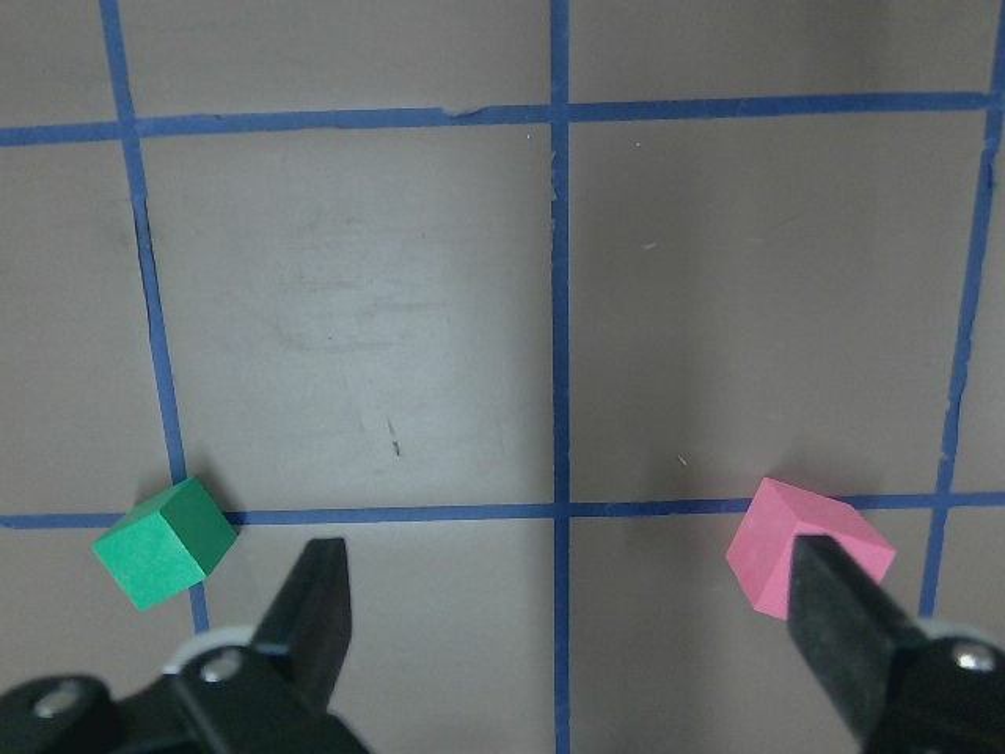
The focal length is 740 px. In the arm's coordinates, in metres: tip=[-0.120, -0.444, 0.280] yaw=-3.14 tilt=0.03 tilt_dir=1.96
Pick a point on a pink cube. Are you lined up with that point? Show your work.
Pink cube: pixel (782, 511)
Spot straight below the gripper: (539, 328)
Gap right in the image: about 0.137 m
Gap up in the image: about -0.101 m
Image right, in the arm's axes = (cos(yaw), sin(yaw)) = (cos(-3.14), sin(-3.14)) = (-1.000, -0.002)
Image up, in the arm's axes = (-sin(yaw), cos(yaw)) = (0.002, -1.000)
Move = gap right * image right + gap up * image up = 0.137 * (-1.000, -0.002) + (-0.101) * (0.002, -1.000) = (-0.137, 0.101) m
Goal = tip + move = (-0.120, -0.444) + (-0.137, 0.101) = (-0.257, -0.343) m
Length of the move = sqrt((-0.137)^2 + 0.101^2) = 0.170 m
Lined up (within 0.02 m)? 0.170 >= 0.02, so no
